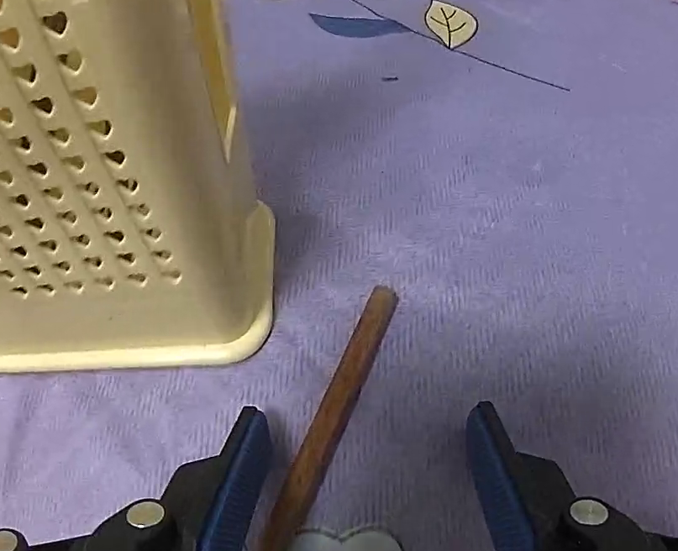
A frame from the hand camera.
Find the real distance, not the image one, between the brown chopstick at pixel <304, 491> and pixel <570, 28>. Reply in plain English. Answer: The distance separating the brown chopstick at pixel <304, 491> and pixel <570, 28> is roughly 27.2 cm.
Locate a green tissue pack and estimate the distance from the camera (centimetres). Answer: No green tissue pack in view, so I can't say.
